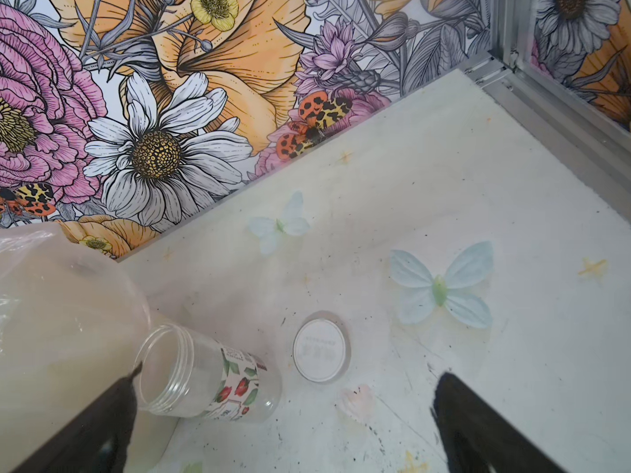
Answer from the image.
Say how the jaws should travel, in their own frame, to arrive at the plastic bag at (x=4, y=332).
left by 7.9 inches; down by 2.9 inches; forward by 3.6 inches
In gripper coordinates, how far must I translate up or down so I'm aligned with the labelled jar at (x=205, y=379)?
down by 5.2 inches
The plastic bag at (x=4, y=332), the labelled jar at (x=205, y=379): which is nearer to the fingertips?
the labelled jar
